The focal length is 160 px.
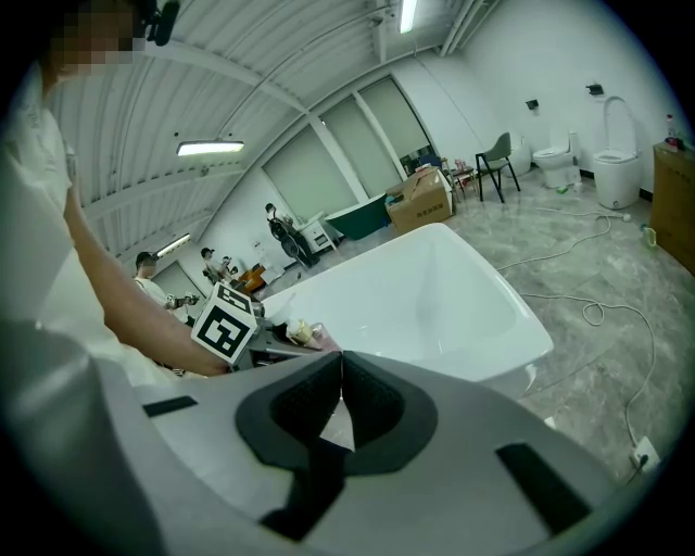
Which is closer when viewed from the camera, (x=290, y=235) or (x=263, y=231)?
(x=290, y=235)

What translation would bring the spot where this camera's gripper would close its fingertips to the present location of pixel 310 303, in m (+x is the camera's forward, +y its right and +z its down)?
(0.985, -0.239, 0.144)

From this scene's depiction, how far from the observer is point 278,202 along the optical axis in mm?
3566

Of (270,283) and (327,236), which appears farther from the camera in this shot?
(270,283)

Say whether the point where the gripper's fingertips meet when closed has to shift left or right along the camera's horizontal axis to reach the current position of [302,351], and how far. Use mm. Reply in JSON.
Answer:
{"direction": "left", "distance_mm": 58}

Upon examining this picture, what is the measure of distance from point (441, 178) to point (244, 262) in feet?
17.519

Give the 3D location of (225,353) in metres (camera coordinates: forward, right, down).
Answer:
(0.167, -0.152, 0.099)

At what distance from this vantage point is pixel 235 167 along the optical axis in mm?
2824

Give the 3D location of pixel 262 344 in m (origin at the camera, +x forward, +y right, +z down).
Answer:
(0.199, -0.114, 0.096)

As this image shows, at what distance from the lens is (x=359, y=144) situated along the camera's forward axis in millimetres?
2780

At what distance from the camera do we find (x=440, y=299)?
73.7 centimetres

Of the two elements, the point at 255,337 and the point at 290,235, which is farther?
the point at 290,235

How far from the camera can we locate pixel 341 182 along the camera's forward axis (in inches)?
127.57

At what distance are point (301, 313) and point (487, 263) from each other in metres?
1.082

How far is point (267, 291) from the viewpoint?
366.4 centimetres

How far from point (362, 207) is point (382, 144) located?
1.469 m

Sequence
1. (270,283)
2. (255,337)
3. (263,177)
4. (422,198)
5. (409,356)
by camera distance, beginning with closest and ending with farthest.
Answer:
(255,337) < (409,356) < (422,198) < (263,177) < (270,283)

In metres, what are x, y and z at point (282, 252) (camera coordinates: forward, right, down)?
(4.246, -1.711, -0.599)

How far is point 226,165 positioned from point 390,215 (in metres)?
3.496

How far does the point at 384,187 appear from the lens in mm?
3162

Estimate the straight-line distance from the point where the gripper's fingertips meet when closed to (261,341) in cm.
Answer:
15.2

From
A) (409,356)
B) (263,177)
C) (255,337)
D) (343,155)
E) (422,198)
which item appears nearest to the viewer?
(255,337)

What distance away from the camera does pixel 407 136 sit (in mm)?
2484

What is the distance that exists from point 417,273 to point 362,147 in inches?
126.59

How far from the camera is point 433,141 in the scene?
2.319 metres

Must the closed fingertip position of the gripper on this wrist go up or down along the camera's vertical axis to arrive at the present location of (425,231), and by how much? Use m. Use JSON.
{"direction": "up", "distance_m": 0.271}

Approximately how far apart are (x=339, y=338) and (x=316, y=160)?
11.569 feet
